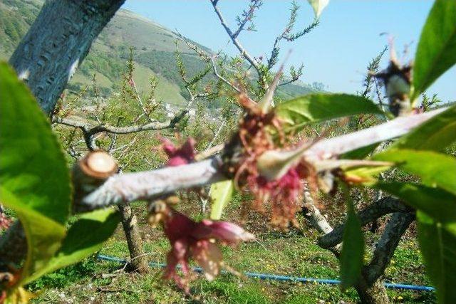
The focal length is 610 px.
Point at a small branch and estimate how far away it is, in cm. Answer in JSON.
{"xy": [214, 171], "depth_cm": 17.2}
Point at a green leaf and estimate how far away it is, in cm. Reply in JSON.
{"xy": [322, 109], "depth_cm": 19.6}
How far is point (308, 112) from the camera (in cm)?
19.5
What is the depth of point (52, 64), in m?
0.24
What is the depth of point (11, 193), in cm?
15.9
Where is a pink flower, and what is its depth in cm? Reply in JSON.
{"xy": [197, 244], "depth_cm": 19.2}
